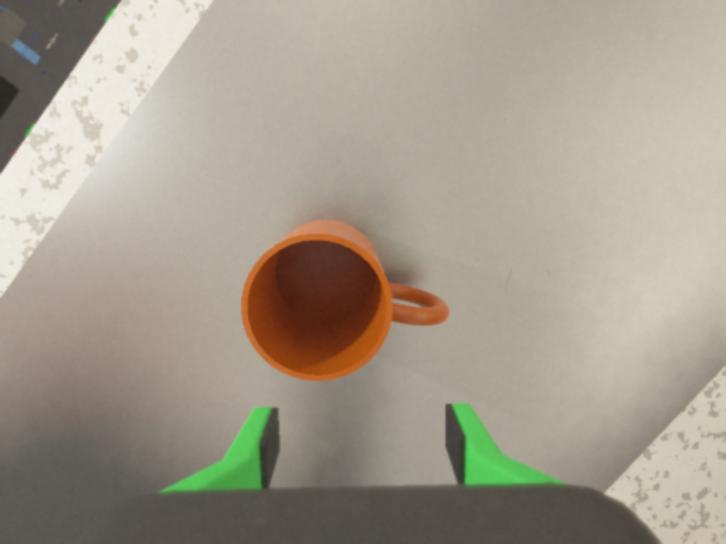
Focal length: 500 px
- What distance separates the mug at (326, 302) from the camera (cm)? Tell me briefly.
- Approximately 33.7 centimetres.
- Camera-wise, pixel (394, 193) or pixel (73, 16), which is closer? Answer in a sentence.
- Pixel (394, 193) is in front.
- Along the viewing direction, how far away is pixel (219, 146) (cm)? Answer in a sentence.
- It's roughly 32.2 centimetres from the lens.
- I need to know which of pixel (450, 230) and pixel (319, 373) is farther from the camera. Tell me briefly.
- Probably pixel (450, 230).
